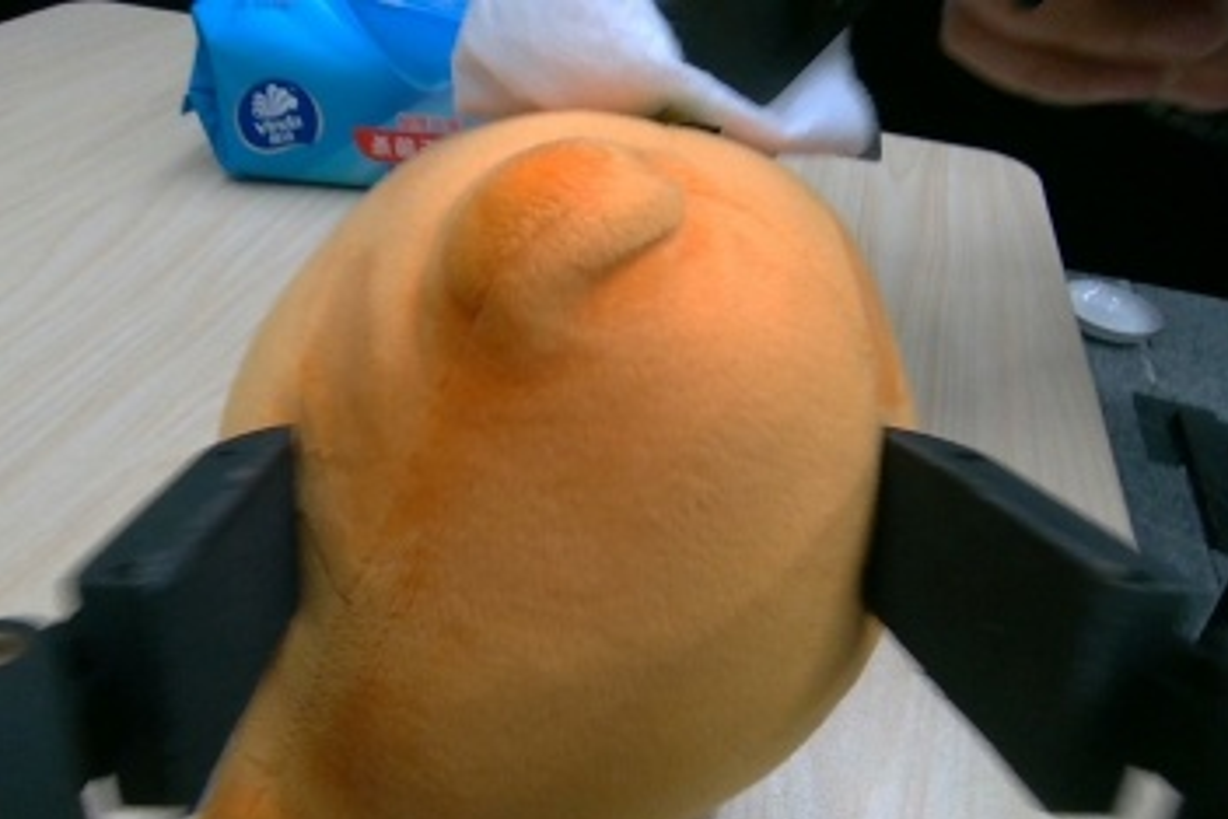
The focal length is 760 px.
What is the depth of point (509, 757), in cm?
7.8
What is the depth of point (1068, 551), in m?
0.065
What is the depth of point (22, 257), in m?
0.282
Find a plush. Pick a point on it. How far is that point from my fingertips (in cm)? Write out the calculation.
Where the fingertips would meet: at (578, 470), depth ≈ 11.4 cm
Plush: at (572, 358), depth ≈ 7.6 cm
Forward = object depth − fingertip depth = 7.6 − 11.4 = -3.8 cm
Right of the fingertips ≈ -0.4 cm
Down from the fingertips ≈ -1.4 cm
Total distance = √(forward² + right² + down²) = √((-3.8)² + (-0.4)² + (-1.4)²) = 4.1 cm
